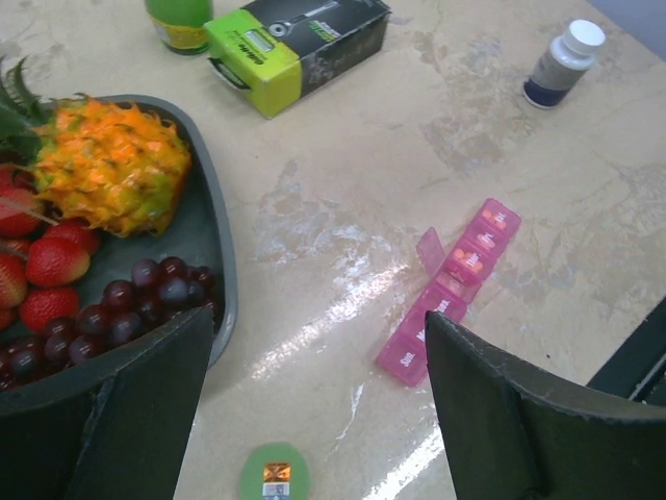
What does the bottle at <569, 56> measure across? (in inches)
2
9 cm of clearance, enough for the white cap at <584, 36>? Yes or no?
Yes
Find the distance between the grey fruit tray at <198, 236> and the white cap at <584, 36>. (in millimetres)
438
